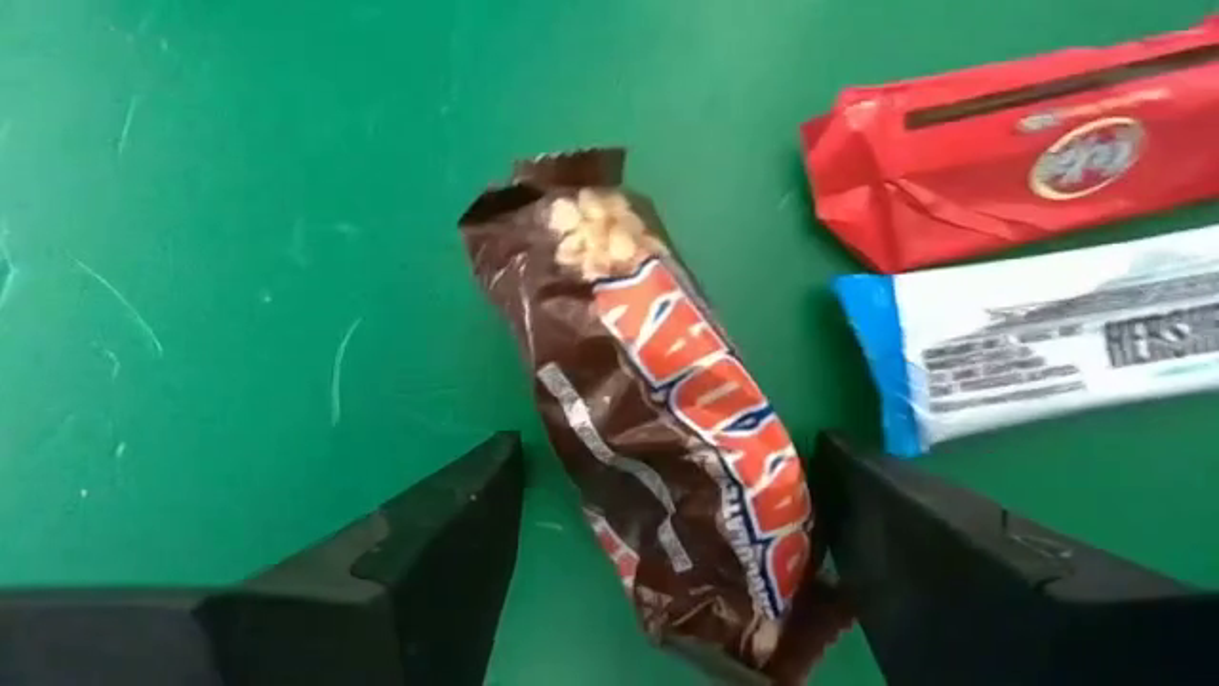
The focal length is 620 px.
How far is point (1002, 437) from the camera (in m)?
0.118
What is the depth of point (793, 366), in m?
0.118
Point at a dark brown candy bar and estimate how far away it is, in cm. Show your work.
Location: (667, 458)
Opposite edges: (566, 471), (753, 378)
Apparent span = √((753 − 566)² + (471 − 378)²) = 209 px
Physical span ≈ 3.2 cm
Depth = focal length × physical span / apparent span = 620 × 3.2 / 209 = 9.5 cm
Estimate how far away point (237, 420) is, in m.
0.112
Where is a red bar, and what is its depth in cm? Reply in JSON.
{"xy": [1010, 161], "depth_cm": 10.7}
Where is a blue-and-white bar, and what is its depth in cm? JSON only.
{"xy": [1048, 343], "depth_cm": 10.7}
